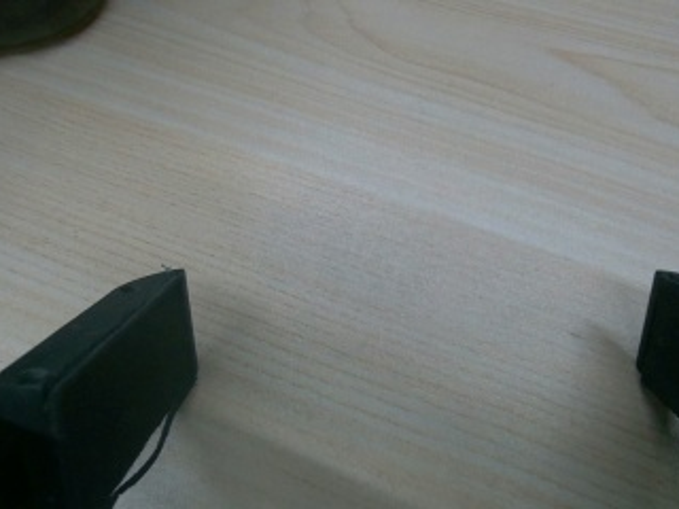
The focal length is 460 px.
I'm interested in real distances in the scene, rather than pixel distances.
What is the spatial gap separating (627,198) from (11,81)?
181 millimetres

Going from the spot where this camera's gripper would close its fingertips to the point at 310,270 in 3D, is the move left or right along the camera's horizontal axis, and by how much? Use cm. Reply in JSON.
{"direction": "left", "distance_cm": 2.4}

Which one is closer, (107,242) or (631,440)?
(631,440)

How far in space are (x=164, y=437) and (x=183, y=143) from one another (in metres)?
0.077

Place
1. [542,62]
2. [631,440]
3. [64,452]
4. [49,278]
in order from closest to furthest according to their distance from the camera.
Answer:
1. [64,452]
2. [631,440]
3. [49,278]
4. [542,62]

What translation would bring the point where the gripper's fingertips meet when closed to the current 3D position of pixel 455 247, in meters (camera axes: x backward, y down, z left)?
(0.000, -0.008, -0.011)

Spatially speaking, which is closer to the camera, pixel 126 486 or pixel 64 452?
pixel 64 452

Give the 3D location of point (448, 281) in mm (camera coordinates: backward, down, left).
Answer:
(-108, 6, -26)

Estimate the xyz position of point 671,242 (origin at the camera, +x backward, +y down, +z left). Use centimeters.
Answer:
(-10.7, -0.3, -8.2)

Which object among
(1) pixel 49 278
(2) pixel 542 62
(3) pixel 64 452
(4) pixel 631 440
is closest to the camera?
(3) pixel 64 452

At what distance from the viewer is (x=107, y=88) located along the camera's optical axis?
0.471 feet

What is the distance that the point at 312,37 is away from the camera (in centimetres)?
14.8

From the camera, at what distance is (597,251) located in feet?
0.355

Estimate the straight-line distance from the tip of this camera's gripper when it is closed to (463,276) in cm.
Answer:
1.3

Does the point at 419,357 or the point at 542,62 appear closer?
the point at 419,357

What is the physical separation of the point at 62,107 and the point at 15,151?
1.8 centimetres

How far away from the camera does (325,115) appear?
0.133 m

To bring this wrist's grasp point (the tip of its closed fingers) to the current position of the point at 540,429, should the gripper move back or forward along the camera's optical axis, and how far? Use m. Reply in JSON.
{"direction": "back", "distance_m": 0.019}

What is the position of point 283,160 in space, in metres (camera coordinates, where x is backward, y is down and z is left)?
(-0.127, -0.026, 0.015)

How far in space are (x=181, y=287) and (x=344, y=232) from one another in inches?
1.80

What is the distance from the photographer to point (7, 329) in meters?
0.111

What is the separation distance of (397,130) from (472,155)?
2.2 cm

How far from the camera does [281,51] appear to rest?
0.479ft

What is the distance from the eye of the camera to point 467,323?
0.338ft

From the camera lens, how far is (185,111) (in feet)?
0.451

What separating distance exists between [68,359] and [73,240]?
0.071 meters

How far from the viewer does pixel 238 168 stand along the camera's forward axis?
12.7 centimetres
